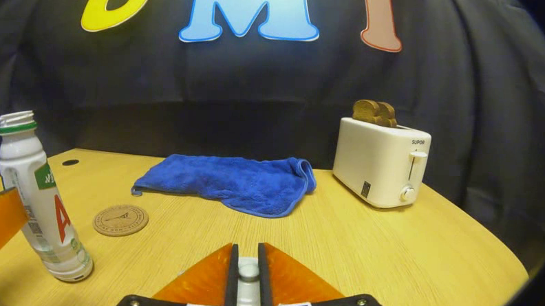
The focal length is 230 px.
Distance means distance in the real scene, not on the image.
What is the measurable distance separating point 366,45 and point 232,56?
16.92 inches

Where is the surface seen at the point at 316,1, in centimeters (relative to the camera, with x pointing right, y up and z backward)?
(16.5, 55.1, -54.1)

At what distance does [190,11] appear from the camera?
0.537 metres

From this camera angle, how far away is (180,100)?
2.054 ft

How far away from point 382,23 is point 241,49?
515 mm

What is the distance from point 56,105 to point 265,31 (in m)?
0.944

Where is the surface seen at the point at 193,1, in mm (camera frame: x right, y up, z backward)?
(-233, 568, -526)

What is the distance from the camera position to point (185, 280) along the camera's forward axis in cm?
8.4

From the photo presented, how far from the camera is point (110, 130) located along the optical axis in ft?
2.071

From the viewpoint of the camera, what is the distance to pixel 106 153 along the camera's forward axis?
2.080ft

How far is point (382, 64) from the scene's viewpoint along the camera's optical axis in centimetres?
60.1

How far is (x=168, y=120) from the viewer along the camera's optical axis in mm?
639

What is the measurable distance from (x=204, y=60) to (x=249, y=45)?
14.8 centimetres

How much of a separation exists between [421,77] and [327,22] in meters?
0.389

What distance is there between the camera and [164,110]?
63.2 centimetres

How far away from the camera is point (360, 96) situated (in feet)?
2.035

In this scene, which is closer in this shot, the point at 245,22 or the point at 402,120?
the point at 245,22

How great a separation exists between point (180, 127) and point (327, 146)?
1.484ft

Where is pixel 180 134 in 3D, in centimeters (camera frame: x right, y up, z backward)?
(-28.6, 6.7, -64.8)
